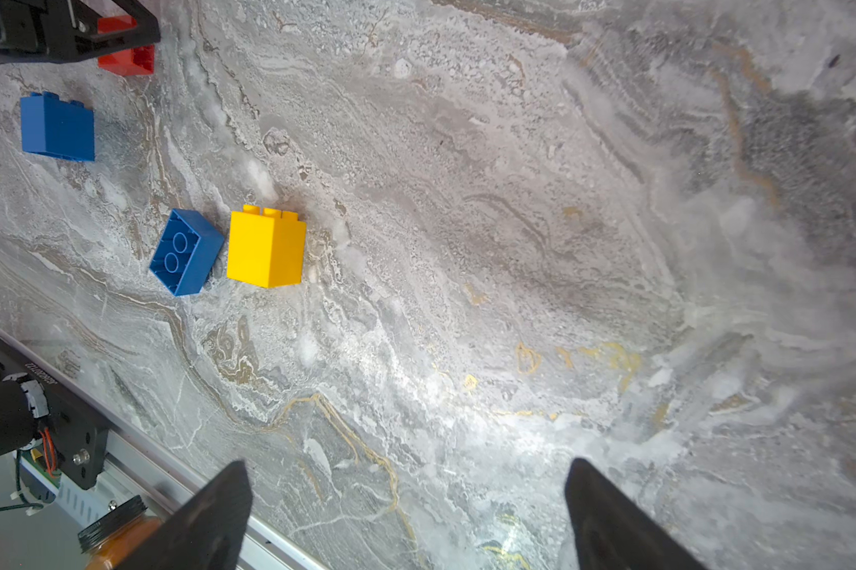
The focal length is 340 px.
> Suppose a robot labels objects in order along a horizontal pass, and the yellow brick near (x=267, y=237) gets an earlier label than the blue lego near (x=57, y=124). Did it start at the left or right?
right
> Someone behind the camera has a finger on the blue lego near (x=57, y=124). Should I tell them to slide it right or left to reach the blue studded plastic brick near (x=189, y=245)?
right
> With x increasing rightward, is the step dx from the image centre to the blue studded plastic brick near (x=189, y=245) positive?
no
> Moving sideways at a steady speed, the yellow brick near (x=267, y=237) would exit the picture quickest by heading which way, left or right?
left
